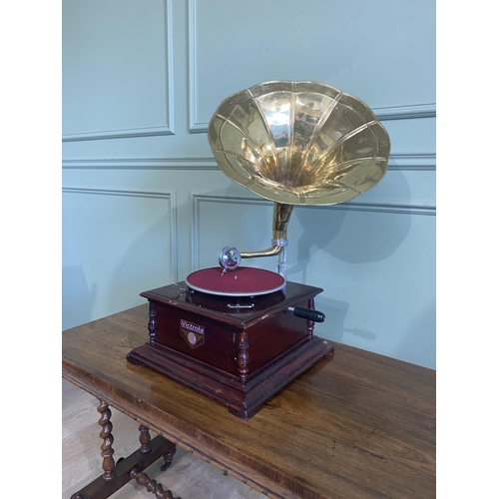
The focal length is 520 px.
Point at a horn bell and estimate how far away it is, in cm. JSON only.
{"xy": [299, 143], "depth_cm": 148.4}
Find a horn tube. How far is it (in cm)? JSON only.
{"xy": [276, 238], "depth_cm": 142.5}
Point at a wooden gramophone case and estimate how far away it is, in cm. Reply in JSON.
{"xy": [231, 342], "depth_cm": 118.1}
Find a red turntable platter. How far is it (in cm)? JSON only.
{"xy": [236, 281], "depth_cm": 131.2}
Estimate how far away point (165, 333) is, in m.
1.319
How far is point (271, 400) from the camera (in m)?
1.189
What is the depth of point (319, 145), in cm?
146.3
